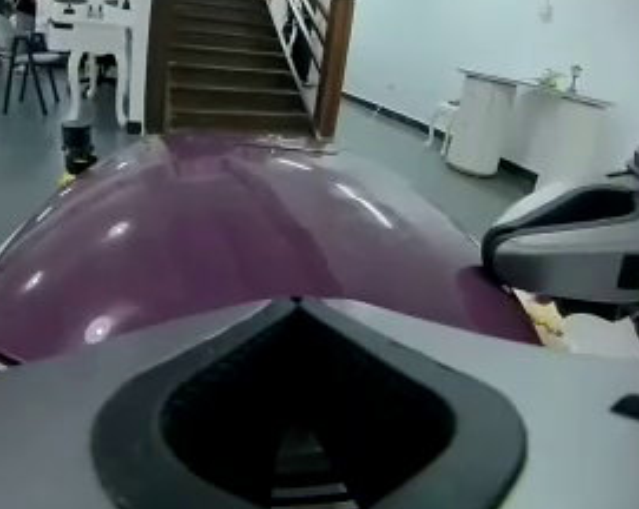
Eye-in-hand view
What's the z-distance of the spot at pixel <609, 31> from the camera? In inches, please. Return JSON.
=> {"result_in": 67.1}
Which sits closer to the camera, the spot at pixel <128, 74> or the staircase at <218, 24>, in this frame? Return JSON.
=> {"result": "spot at pixel <128, 74>"}
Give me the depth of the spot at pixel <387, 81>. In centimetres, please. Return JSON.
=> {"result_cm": 381.0}
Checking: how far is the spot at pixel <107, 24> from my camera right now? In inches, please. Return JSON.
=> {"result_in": 71.2}
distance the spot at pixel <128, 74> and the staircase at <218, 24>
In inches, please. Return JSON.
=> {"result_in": 58.3}
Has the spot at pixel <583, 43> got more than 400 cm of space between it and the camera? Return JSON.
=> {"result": false}
